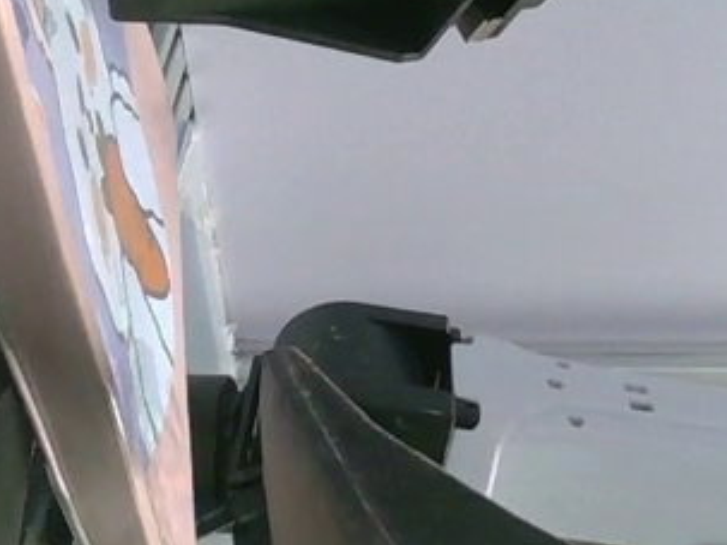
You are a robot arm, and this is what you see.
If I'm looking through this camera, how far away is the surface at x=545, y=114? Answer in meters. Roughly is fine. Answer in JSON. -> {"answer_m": 0.69}
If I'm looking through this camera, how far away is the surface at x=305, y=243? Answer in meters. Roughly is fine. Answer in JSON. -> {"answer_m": 0.76}
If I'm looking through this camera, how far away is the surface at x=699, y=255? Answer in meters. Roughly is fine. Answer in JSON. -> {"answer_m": 0.77}
